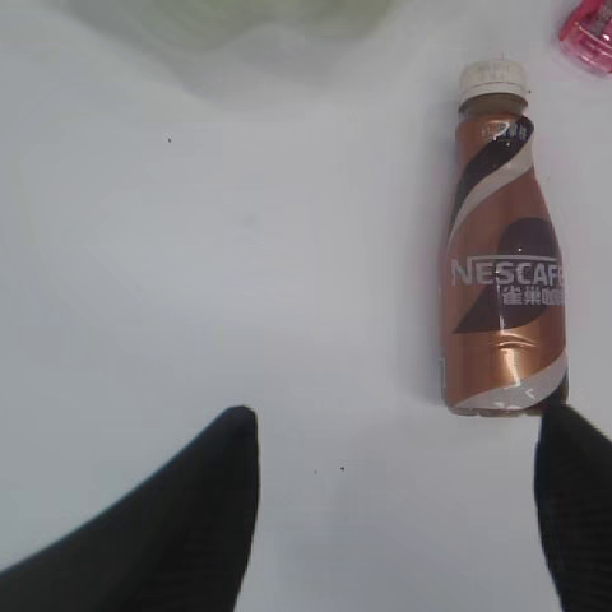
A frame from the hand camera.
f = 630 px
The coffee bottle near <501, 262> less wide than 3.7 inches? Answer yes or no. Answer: Yes
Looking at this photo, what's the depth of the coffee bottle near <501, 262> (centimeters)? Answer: 27.0 centimeters
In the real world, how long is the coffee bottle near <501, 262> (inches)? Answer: 6.3 inches
